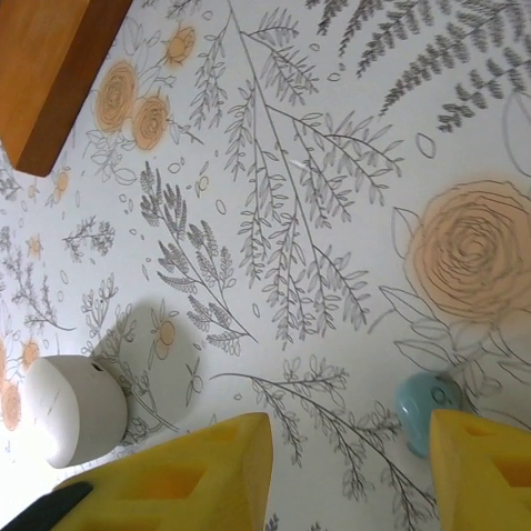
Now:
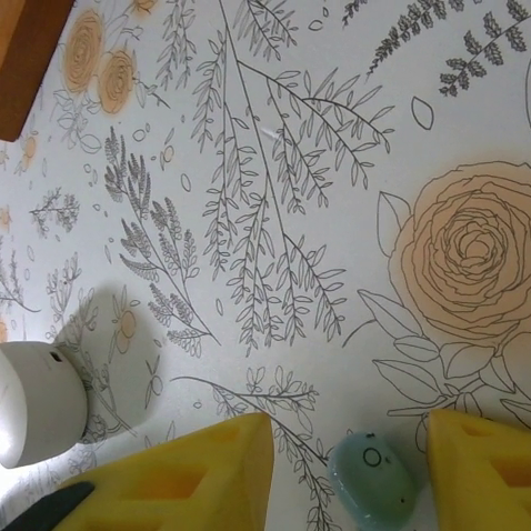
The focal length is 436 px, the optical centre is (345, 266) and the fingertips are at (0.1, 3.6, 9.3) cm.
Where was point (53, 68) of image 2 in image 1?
[86, 111]
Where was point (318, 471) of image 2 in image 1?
[351, 439]
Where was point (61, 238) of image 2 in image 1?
[96, 261]
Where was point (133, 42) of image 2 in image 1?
[167, 89]
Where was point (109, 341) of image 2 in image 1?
[148, 350]
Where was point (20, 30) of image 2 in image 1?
[60, 79]
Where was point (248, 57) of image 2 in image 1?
[275, 102]
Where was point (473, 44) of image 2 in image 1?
[463, 93]
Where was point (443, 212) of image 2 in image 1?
[446, 221]
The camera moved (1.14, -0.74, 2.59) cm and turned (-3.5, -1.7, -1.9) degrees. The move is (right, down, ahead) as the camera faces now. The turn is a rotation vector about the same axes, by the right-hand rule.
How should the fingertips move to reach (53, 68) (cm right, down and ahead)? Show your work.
In image 1: (86, 111)
Lens distortion: small
Without the rotation = (86, 111) rotated by (3.5, 1.7, 1.9) degrees = (103, 75)
Shift in x = 103 - 53 = 50 px
Pixels from centre = 103 - 345 = -242 px
Depth = (focal length · move right - pixels from centre · move ahead) / shift = (436 · 1.14 - (-242) · 2.59) / 50 = (497.04 - (-626.78)) / 50 = 1123.82 / 50 = 22.5 cm
Right of the camera ≈ -15.3 cm
Down from the camera ≈ -10.3 cm
From the fingertips = (right, down, depth) - fingertips = (-15.3, -10.3, 22.5) - (0.1, 3.6, 9.3) = (-15.4, -13.9, 13.2) cm
Is that point where the fingertips would close? no
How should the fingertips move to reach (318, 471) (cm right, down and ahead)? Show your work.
In image 1: (351, 439)
Lens distortion: small
Without the rotation = (351, 439) rotated by (3.5, 1.7, 1.9) degrees = (358, 409)
Shift in y = 409 - 471 = -62 px
Pixels from centre = 409 - 266 = 143 px
Depth = (focal length · move down - pixels from centre · move ahead) / shift = (436 · (-0.74) - 143 · 2.59) / (-62) = (-322.64 - 370.37) / (-62) = -693.01 / (-62) = 11.2 cm
Right of the camera = (x - centre x) · depth / focal length = (318 - 345) · 11.2 / 436 = -0.7 cm
Down from the camera = (y - centre y) · depth / focal length = (471 - 266) · 11.2 / 436 = 5.3 cm
From the fingertips = (right, down, depth) - fingertips = (-0.7, 5.3, 11.2) - (0.1, 3.6, 9.3) = (-0.8, 1.7, 1.9) cm
Is that point where the fingertips would close? no
